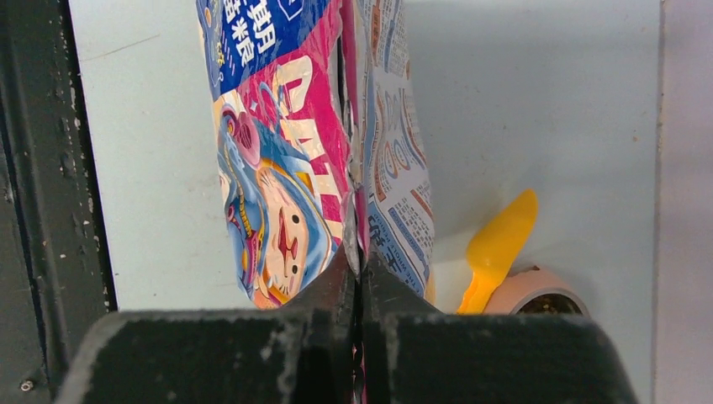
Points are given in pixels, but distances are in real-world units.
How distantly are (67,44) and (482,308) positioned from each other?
513 mm

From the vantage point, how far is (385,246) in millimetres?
174

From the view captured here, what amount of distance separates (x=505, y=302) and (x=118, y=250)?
428mm

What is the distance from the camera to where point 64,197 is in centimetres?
34.3

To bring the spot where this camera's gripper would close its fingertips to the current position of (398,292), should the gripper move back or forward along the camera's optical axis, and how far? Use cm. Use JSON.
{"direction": "back", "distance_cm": 6.0}

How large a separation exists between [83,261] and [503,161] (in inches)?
18.78

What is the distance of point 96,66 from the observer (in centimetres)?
34.0

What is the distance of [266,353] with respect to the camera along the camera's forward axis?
1.26 inches

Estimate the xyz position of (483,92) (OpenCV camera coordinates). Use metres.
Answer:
(0.151, -0.134, 0.440)

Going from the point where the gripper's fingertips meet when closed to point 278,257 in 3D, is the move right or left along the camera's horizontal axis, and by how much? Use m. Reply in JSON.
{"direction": "left", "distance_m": 0.045}

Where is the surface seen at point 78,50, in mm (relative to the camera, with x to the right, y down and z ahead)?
(-264, -142, 336)

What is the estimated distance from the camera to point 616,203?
508mm

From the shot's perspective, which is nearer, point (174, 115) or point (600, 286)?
point (174, 115)

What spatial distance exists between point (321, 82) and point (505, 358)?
4.50 inches

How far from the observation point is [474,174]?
1.469ft

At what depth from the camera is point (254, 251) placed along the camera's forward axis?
9.27 inches

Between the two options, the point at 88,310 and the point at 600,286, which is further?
the point at 600,286

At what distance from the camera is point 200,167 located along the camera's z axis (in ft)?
1.22

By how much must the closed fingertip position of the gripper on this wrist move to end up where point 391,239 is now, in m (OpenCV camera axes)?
(0.017, 0.001, 0.035)

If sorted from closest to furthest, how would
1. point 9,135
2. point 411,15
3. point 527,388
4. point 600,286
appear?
point 527,388 → point 9,135 → point 411,15 → point 600,286

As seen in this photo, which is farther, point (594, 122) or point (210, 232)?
point (594, 122)

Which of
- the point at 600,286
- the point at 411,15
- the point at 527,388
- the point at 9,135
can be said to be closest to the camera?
the point at 527,388

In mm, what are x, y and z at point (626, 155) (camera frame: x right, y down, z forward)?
(376, -66, 504)

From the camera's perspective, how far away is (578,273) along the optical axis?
0.50 metres

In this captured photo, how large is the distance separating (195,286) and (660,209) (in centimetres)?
64.3

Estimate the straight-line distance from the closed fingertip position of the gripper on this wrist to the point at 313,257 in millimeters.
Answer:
33

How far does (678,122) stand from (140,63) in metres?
0.68
